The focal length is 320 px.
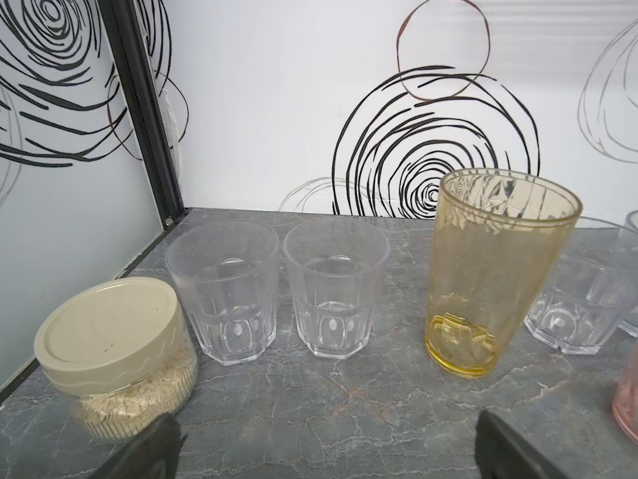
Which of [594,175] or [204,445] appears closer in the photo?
[204,445]

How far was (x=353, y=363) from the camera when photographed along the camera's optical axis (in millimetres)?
268

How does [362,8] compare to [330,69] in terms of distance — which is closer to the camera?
[362,8]

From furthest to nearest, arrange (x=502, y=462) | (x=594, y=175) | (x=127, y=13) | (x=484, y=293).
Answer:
(x=594, y=175) > (x=127, y=13) > (x=484, y=293) > (x=502, y=462)

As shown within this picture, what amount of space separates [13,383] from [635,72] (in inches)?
30.93

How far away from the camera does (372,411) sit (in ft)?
0.760

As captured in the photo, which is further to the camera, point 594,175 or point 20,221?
point 594,175

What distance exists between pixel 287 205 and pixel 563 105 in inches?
16.88

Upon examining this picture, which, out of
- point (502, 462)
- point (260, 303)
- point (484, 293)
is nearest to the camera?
point (502, 462)

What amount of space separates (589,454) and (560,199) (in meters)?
0.159

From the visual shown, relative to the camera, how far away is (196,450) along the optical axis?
0.694 feet

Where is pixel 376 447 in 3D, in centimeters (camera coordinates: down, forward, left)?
(13.1, 21.0, -3.9)

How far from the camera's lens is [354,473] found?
198 mm

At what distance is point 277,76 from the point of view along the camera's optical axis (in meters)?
0.472

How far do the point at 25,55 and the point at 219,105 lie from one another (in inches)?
8.74

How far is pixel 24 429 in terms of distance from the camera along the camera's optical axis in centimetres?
22.5

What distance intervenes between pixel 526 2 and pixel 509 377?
418mm

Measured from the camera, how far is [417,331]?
0.297 meters

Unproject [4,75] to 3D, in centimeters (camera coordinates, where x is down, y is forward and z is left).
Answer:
(-14.3, 31.0, 29.4)

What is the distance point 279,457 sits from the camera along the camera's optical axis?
207 mm

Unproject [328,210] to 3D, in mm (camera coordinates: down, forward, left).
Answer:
(-46, 542, -17)

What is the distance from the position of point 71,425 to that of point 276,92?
428 mm

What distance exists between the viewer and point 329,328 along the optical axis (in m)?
0.253
